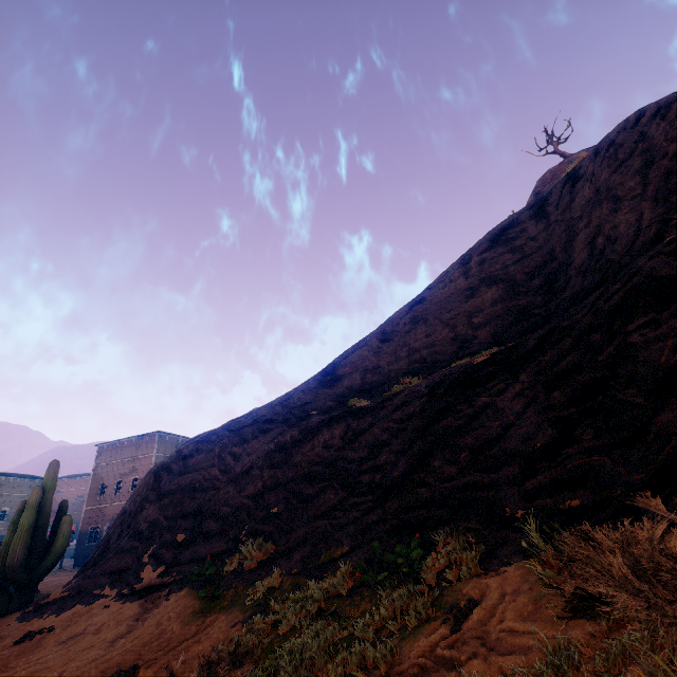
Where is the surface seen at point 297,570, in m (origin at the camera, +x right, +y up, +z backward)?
(-0.72, -4.12, -6.01)

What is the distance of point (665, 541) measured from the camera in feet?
6.61

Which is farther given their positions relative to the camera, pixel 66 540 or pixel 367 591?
pixel 66 540

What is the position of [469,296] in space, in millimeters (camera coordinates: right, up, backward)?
(5099, 1631, -13211)

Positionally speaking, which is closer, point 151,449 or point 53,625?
point 53,625

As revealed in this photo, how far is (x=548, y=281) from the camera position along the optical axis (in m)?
10.9

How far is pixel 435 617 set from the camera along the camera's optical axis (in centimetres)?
316

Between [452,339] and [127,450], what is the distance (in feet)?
117

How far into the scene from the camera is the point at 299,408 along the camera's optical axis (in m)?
13.7

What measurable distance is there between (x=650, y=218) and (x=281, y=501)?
1111cm

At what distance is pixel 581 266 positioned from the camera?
31.5 ft

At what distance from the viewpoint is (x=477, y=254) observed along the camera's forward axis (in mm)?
14203

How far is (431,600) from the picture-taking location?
3.38 metres

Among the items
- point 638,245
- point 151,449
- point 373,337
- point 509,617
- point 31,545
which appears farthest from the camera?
point 151,449

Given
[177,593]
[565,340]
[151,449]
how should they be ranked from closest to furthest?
[565,340]
[177,593]
[151,449]

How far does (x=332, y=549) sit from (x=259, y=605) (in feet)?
4.74

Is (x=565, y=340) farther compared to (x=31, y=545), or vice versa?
(x=31, y=545)

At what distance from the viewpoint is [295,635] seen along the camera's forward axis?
421cm

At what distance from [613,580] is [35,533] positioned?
46.8ft

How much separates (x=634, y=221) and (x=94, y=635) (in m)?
14.1

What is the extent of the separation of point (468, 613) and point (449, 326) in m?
11.0

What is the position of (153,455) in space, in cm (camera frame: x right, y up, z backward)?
(-1803, -1142, -3306)

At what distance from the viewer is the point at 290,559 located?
259 inches
